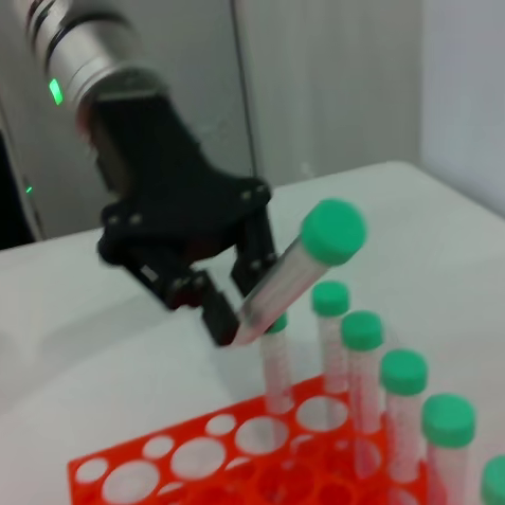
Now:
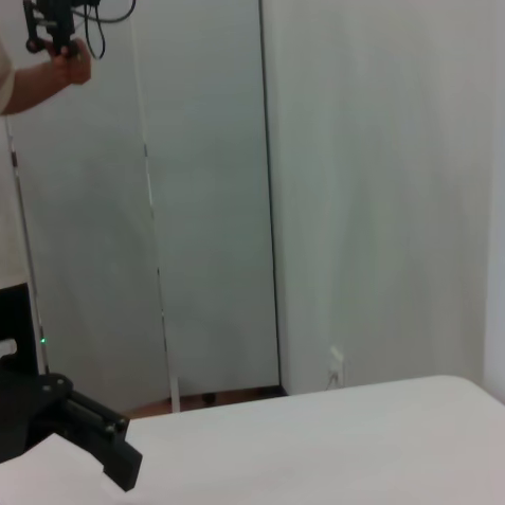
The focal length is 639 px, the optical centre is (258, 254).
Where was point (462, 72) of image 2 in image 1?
out of view
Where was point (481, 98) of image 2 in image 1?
out of view
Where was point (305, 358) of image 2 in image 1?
[278, 177]
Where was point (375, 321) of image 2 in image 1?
[336, 130]
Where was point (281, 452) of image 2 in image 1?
hidden
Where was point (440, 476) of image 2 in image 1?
[377, 234]
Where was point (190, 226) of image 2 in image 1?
[153, 57]
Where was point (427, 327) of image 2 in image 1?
[379, 128]
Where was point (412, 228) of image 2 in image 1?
[362, 32]
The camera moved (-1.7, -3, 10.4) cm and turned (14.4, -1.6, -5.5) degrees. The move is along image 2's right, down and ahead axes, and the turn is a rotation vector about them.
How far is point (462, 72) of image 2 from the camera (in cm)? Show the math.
In image 1: out of view, so can't triangulate
Estimated depth ≈ 80.7 cm
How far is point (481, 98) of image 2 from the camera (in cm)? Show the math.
In image 1: out of view, so can't triangulate
Estimated depth ≈ 77.9 cm
